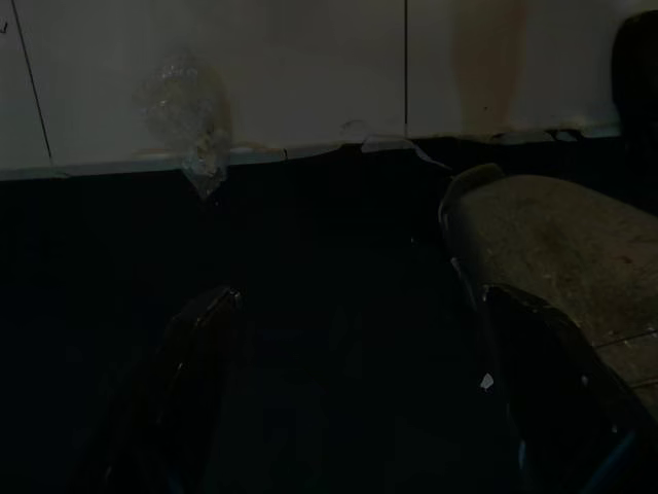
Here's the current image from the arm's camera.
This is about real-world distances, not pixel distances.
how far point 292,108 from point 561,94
~35.6 cm
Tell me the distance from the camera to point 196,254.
~62.4 cm
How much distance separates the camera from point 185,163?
~58.6 cm
